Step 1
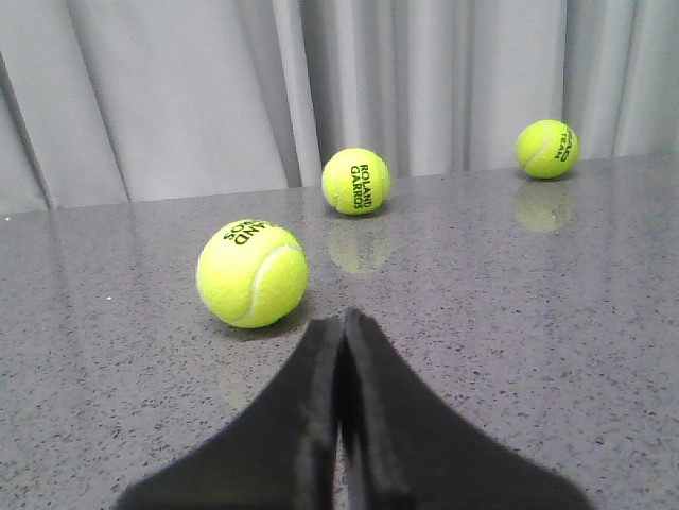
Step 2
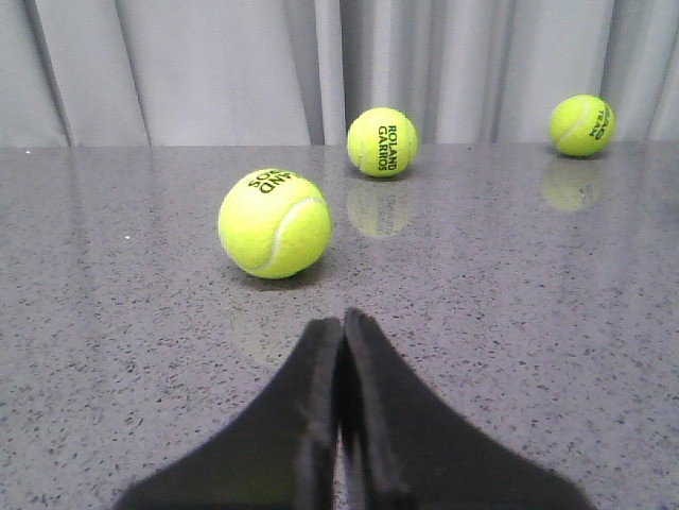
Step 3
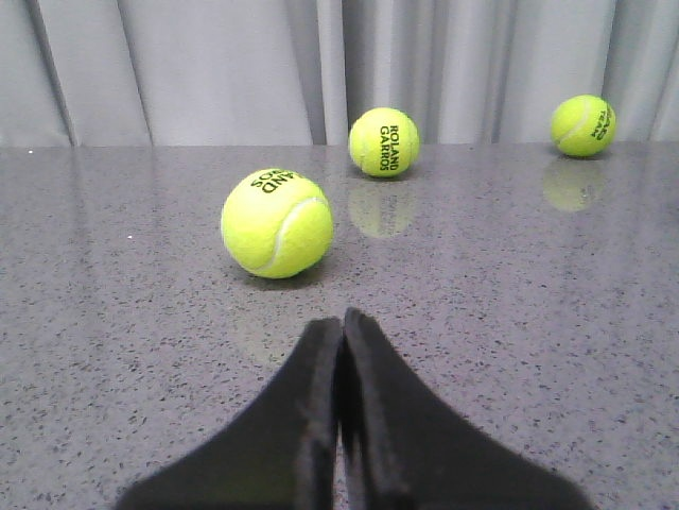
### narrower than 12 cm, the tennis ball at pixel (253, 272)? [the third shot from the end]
Yes

